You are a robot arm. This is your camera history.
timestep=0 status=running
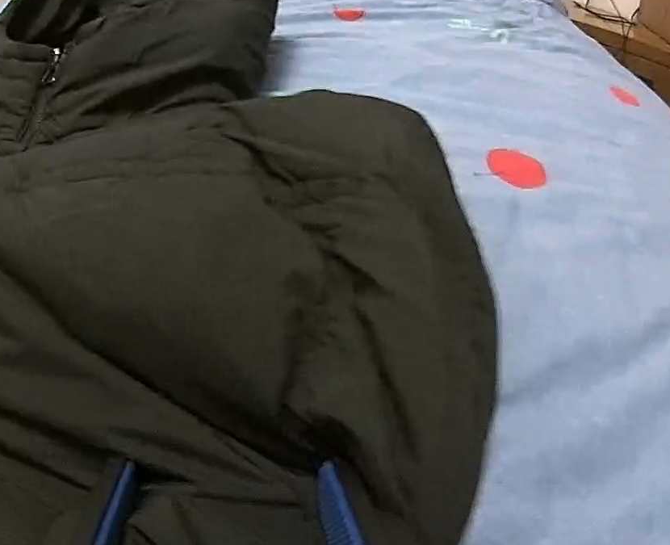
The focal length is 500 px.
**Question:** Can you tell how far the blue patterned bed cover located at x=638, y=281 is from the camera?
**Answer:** Roughly 24.1 cm.

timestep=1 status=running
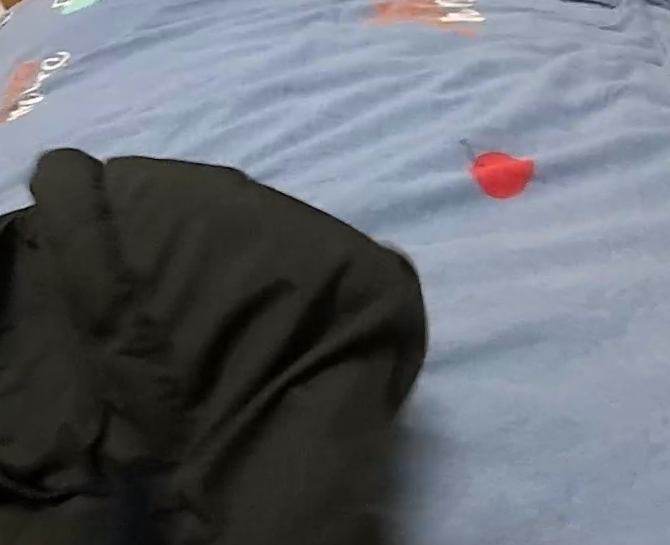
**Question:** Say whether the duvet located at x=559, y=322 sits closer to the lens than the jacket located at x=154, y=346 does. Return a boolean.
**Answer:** false

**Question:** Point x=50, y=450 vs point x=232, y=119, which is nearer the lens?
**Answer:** Point x=50, y=450 sits closer.

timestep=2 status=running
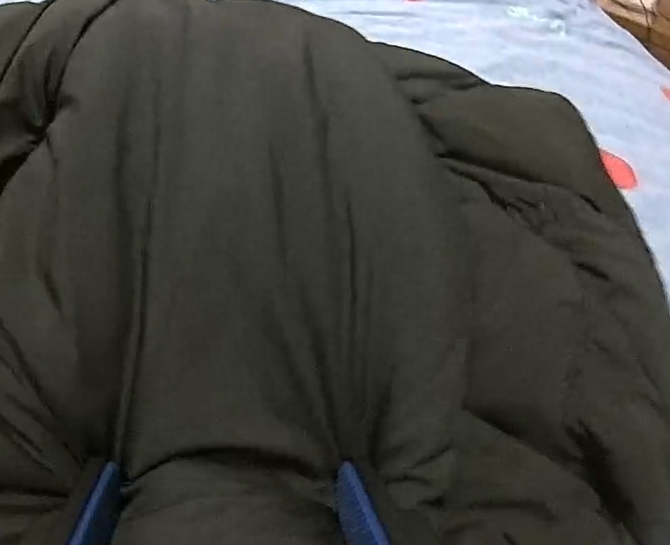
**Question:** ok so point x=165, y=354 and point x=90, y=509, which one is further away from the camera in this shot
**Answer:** Point x=165, y=354 is further.

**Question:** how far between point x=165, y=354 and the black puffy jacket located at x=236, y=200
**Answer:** Roughly 3.7 cm in a straight line.

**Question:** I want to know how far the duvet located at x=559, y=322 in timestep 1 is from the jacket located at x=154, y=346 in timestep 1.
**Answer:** Looks like 16.9 cm.

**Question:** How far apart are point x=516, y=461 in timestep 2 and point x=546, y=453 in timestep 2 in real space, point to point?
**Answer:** 0.9 cm

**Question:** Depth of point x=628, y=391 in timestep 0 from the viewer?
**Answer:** About 18.8 cm.

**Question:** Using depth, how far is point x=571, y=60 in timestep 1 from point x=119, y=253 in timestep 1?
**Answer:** That's roughly 41.1 cm.

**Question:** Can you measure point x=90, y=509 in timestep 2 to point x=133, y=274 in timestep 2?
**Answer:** Around 5.0 cm.

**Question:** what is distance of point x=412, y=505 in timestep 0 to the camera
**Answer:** 10.5 cm or so.

